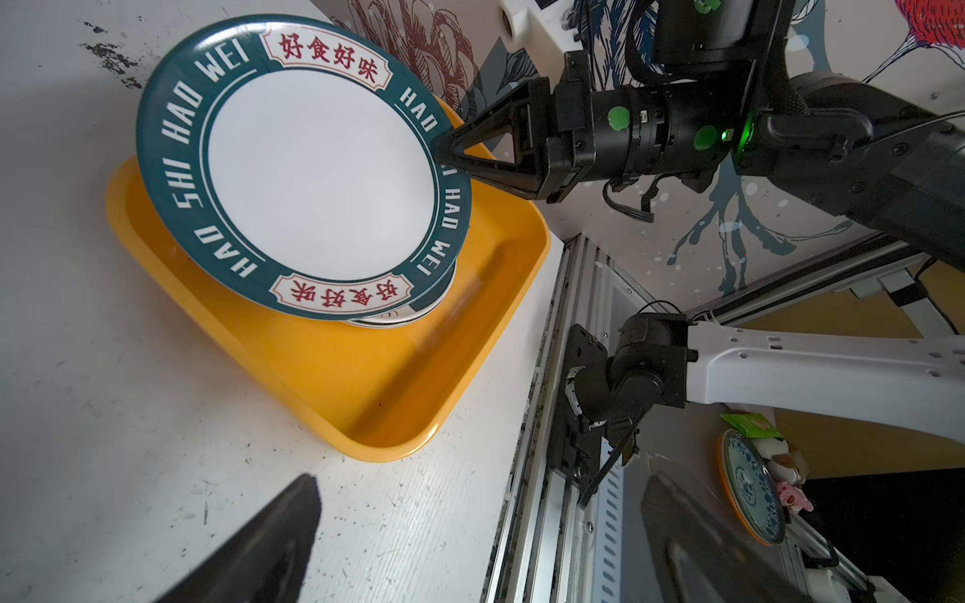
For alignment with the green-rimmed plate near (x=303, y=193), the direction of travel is left.
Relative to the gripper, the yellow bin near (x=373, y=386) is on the left.
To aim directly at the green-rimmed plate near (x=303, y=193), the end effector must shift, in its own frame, up.
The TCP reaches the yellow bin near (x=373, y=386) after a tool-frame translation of 0.09 meters to the left, 0.11 meters down and 0.17 meters forward.
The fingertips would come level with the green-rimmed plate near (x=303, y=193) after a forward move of 0.15 meters.
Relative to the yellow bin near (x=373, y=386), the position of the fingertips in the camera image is lower.
